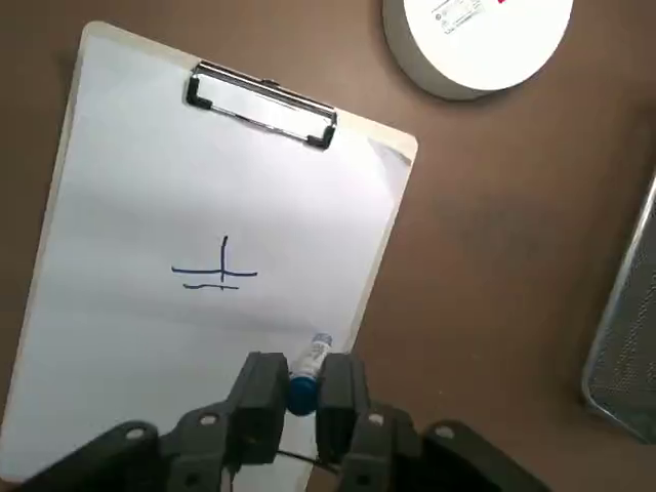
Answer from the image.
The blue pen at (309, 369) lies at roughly 14.4 cm from the camera.
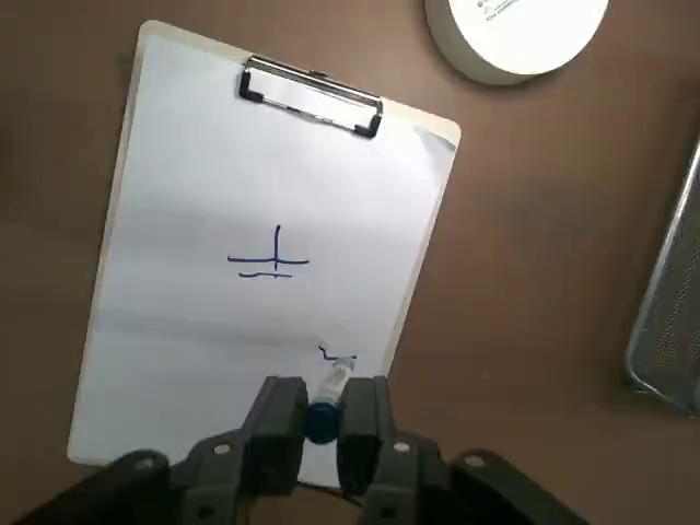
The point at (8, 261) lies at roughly 27.1 cm from the camera.
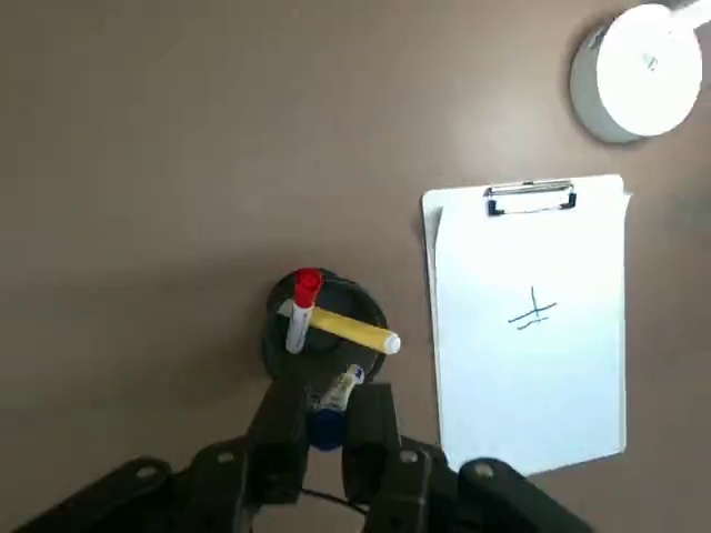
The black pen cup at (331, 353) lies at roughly 39.3 cm from the camera.
